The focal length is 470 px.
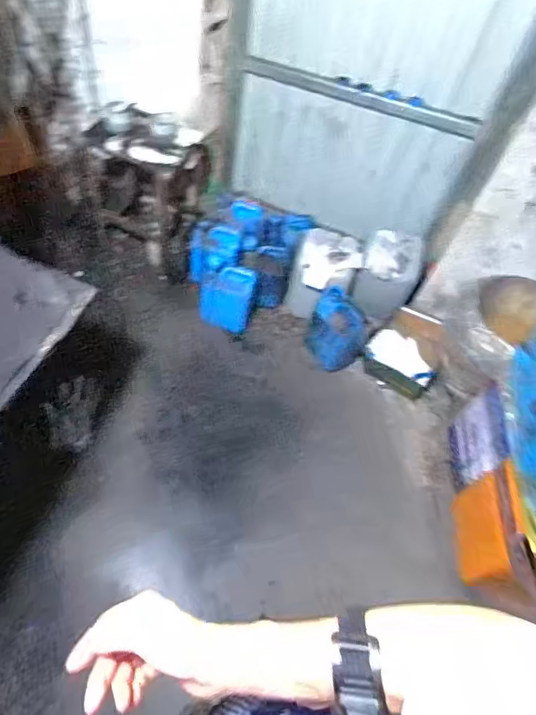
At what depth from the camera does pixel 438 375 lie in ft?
5.82

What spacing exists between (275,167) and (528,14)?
898mm

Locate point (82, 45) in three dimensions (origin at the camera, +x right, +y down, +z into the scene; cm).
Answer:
(-68.5, -115.9, 151.1)

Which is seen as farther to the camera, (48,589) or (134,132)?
(134,132)

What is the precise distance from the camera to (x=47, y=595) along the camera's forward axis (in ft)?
4.18

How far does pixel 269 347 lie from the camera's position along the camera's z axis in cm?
176.6

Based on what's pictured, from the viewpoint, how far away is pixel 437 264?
1.75 m

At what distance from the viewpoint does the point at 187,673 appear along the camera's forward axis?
0.41 m

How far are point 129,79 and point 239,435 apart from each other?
1381 millimetres

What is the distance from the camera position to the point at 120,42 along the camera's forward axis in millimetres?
1503

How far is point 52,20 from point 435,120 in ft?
4.51

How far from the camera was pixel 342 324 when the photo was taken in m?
1.58

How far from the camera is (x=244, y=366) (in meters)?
1.72

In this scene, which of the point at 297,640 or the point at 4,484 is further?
the point at 4,484

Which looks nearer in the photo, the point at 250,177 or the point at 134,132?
the point at 134,132

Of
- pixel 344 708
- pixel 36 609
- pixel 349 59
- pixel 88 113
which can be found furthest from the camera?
pixel 88 113

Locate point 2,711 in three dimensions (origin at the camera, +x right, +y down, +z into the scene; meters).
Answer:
(-0.608, 0.788, 1.126)

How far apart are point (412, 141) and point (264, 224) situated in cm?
58.5

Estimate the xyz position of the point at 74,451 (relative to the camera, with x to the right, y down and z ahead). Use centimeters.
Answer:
(-61.7, 28.6, 147.0)

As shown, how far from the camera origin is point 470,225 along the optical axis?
5.265 feet

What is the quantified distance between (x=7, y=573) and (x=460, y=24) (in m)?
1.97

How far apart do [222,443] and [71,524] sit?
49.6cm

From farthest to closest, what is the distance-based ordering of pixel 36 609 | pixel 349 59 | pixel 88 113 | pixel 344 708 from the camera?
pixel 88 113, pixel 349 59, pixel 36 609, pixel 344 708
